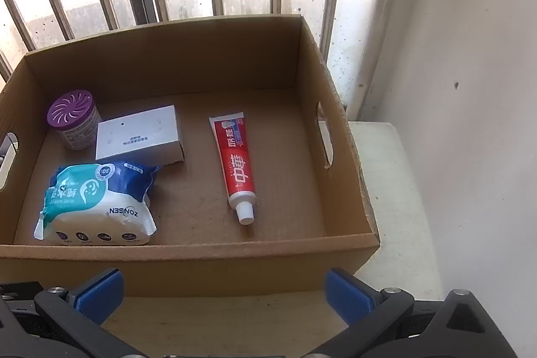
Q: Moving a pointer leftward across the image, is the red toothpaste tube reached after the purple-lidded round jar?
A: no
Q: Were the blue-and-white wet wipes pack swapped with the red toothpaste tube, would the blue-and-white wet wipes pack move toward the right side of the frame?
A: yes
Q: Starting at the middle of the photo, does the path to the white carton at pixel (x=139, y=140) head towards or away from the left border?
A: towards
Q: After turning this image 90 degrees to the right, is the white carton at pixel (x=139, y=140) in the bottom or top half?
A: top
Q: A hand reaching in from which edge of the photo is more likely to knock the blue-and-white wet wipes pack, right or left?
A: left
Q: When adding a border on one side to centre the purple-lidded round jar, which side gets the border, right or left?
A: left
